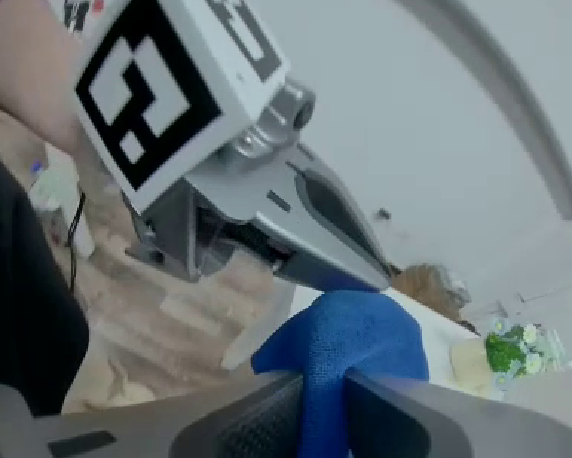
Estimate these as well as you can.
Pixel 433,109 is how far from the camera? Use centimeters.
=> 102.0 cm.
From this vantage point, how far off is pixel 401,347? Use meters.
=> 0.093 m.
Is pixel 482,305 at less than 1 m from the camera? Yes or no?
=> No.
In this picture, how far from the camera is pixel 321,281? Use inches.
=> 5.0 in.
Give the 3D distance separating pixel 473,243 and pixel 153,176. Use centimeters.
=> 195.2 cm.
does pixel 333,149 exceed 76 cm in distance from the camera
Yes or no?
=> Yes.
